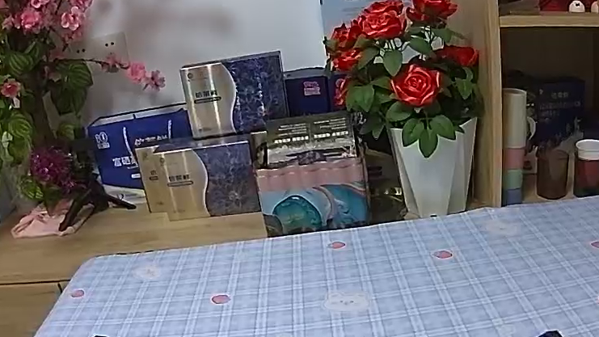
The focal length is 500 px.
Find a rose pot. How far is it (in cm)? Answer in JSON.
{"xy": [436, 184], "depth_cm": 91.9}
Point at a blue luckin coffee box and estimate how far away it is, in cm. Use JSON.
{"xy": [116, 133], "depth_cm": 112.9}
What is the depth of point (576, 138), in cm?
113.7
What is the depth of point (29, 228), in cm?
110.7
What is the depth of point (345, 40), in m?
0.89
